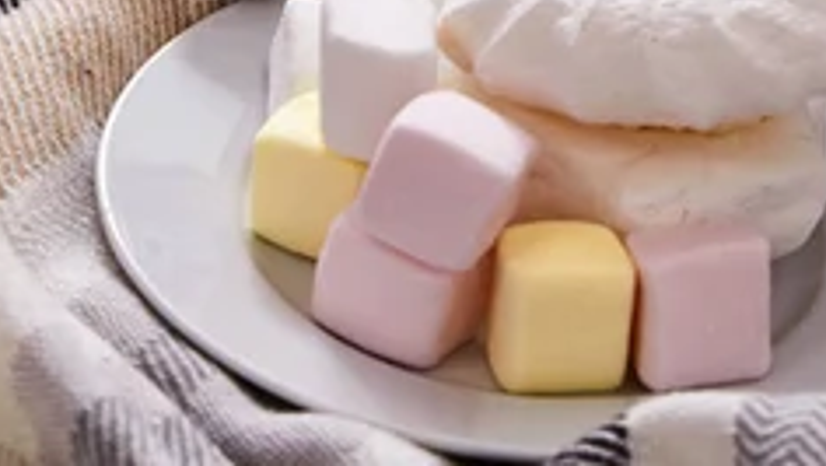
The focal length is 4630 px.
> What depth would a depth sensor at the camera report for the pink marshmallow at 446,180?
80 centimetres.
> how far away is the yellow marshmallow at 561,310 from the pink marshmallow at 446,180
3 centimetres.
> What's the depth to the yellow marshmallow at 561,310?
80 centimetres.
> Find the depth of the spot at pixel 491,64.
82 centimetres.
> Tell me how far into the scene the spot at pixel 379,215 sits, measured from the camera.
81 centimetres.
> Camera-to-spot at pixel 117,215 range?
84 centimetres.
